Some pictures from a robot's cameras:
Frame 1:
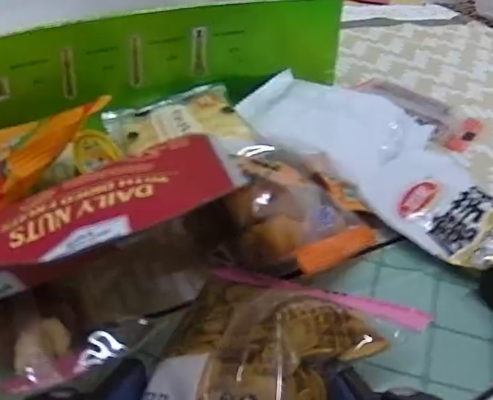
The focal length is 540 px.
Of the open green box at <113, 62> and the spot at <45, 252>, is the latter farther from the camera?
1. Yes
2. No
2

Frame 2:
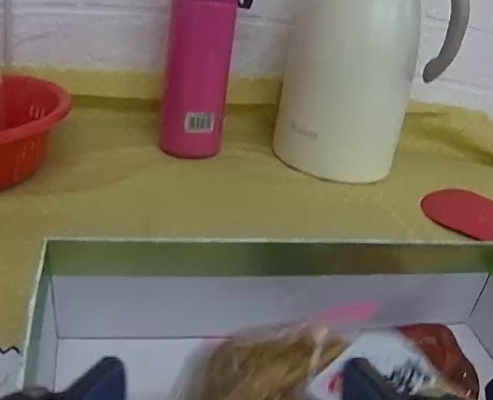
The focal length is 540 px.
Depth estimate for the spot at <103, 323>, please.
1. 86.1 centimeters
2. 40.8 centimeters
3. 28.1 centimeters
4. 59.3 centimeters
3

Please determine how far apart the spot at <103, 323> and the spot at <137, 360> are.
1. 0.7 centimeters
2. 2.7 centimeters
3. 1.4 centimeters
2

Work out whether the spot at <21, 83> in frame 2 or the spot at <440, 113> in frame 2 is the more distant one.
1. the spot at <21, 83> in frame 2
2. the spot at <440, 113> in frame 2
2

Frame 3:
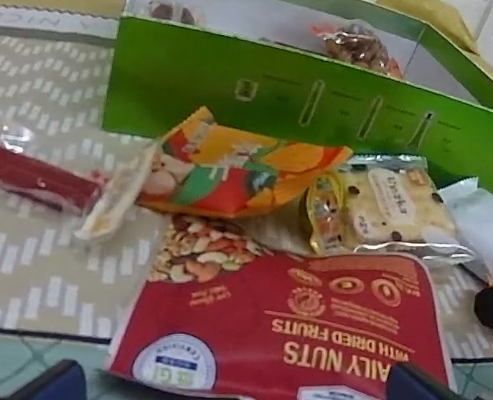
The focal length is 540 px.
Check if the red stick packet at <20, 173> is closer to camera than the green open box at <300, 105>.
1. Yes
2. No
1

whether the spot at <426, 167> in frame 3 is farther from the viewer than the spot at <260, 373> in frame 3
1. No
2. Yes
2

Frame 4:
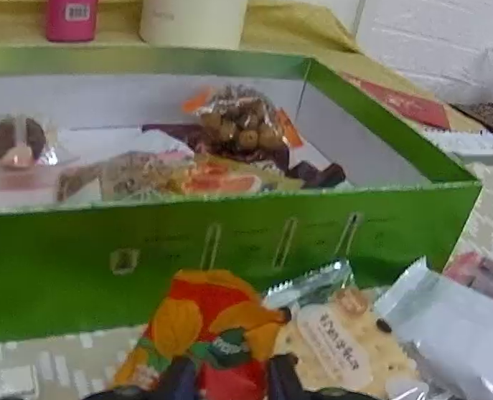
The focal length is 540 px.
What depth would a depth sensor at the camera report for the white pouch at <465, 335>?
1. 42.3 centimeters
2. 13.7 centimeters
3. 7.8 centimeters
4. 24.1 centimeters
4

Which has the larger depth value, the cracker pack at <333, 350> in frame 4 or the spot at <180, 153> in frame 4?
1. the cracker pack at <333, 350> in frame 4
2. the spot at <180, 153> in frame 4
2

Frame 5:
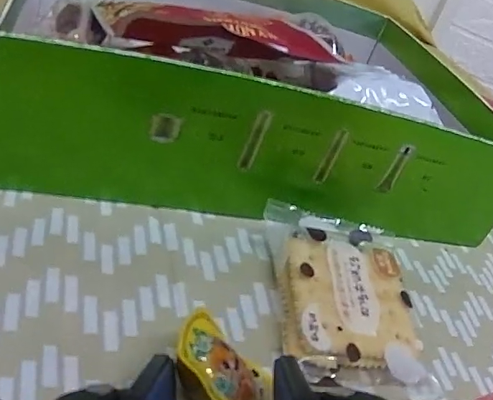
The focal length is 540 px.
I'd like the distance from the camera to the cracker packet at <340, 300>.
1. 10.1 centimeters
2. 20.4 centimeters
2

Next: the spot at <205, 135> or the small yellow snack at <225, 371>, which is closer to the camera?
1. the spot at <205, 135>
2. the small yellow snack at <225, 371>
2

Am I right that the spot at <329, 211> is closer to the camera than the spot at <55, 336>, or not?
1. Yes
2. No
2

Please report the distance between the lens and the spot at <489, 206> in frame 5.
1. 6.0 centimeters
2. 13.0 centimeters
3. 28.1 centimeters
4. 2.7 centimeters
3

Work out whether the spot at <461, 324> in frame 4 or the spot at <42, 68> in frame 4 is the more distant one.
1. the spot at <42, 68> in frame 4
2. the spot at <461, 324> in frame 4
1

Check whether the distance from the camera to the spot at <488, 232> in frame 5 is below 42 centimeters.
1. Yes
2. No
1

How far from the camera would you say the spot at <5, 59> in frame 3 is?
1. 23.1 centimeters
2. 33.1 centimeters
2

